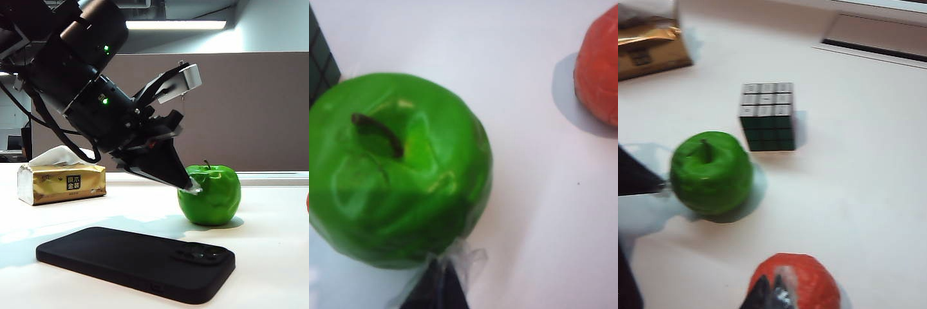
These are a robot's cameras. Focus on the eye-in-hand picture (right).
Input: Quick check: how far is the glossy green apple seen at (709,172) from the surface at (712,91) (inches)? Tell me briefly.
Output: About 8.4 inches, straight-line.
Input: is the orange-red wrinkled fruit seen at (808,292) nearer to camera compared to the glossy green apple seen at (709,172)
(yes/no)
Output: Yes
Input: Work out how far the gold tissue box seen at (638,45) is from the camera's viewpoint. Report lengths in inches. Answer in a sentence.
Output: That's 19.7 inches.
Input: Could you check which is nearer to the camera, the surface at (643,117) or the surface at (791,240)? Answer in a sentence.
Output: Pretty sure it's the surface at (791,240).
